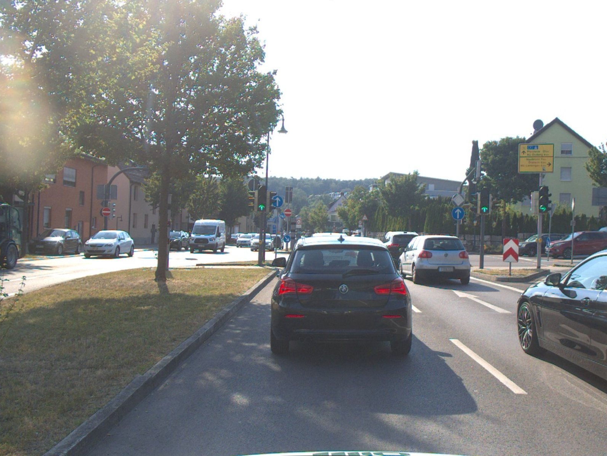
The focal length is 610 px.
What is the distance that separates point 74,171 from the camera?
49041mm

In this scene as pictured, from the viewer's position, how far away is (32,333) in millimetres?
8112

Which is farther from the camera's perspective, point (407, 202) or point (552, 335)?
point (407, 202)

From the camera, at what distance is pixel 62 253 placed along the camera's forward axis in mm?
35869

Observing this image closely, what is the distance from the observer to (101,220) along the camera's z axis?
54.7 meters

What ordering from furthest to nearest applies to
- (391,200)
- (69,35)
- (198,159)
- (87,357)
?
(391,200) > (198,159) > (87,357) > (69,35)

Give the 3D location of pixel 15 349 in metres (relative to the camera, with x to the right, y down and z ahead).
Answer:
(-3.26, 1.31, 7.11)

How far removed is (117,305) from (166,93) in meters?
5.01

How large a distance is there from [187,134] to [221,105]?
42.6 inches

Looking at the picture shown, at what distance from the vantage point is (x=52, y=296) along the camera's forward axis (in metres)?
13.0

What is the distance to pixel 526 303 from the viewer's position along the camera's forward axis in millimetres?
8121

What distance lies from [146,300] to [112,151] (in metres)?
4.20

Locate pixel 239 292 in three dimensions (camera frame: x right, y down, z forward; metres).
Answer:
(-1.46, 1.41, 14.24)

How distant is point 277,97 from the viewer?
52.8 ft

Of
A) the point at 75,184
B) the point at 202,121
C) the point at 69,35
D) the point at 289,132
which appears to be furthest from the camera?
the point at 75,184

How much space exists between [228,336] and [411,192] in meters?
52.8

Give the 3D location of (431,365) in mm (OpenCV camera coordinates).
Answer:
(1484, 1512, 7032)

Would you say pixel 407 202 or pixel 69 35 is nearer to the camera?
pixel 69 35

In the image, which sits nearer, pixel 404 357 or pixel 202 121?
pixel 404 357

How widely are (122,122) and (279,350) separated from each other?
343 inches

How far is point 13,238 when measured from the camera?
78.1 ft

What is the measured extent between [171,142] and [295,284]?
8424mm

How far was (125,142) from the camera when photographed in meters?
14.4
